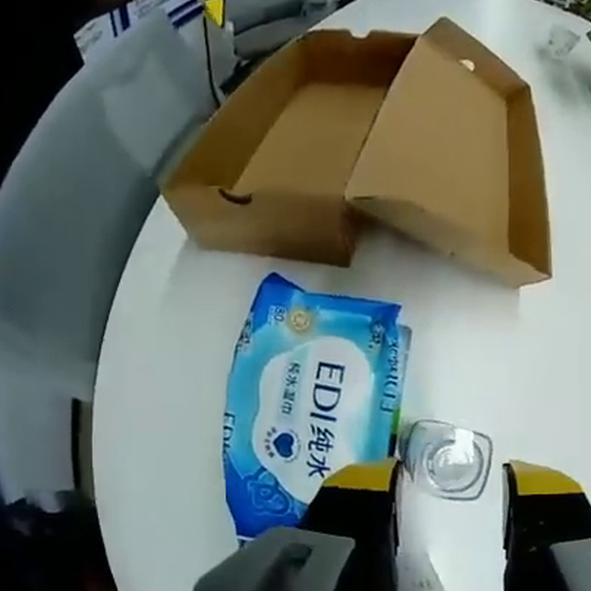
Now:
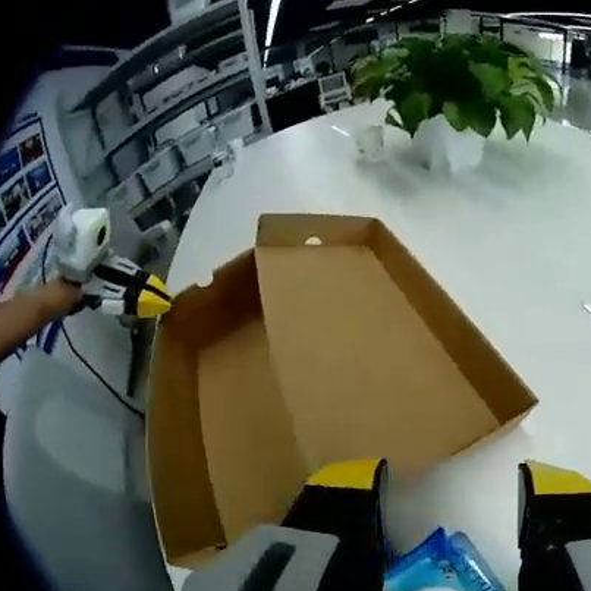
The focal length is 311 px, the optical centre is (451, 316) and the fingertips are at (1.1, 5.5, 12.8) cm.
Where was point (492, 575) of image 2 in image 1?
[402, 380]
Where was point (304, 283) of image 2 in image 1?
[440, 87]
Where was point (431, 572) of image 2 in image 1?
[362, 330]
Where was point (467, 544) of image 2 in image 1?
[405, 340]
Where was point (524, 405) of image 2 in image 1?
[537, 263]
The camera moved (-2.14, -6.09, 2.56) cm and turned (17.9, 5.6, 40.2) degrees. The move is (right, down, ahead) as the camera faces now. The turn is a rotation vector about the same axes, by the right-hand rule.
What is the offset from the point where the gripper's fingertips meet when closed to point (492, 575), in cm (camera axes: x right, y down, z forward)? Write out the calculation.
Match in image 1: (402, 380)
Lens distortion: too large to triangulate
Depth: about 16.1 cm
Right of the camera: about 2.9 cm
Down from the camera: about 18.3 cm
From the fingertips = (right, down, depth) - fingertips = (2.9, 18.3, 16.1) - (1.1, 5.5, 12.8) = (1.8, 12.8, 3.3) cm
Between the fingers? no
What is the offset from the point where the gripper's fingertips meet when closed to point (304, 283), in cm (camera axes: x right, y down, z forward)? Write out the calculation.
Match in image 1: (440, 87)
Lens distortion: too large to triangulate
Depth: about 28.1 cm
Right of the camera: about -14.4 cm
Down from the camera: about -3.2 cm
From the fingertips = (right, down, depth) - fingertips = (-14.4, -3.2, 28.1) - (1.1, 5.5, 12.8) = (-15.5, -8.7, 15.3) cm
Between the fingers? no
